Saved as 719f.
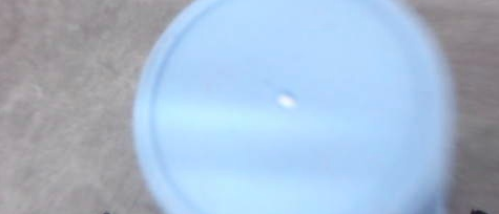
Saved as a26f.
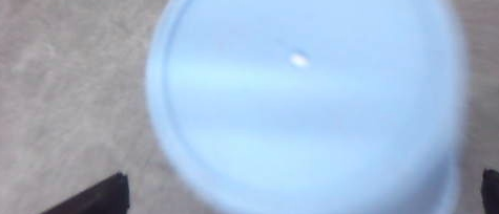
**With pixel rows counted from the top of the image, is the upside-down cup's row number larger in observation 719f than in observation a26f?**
Yes

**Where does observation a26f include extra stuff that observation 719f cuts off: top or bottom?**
Bottom

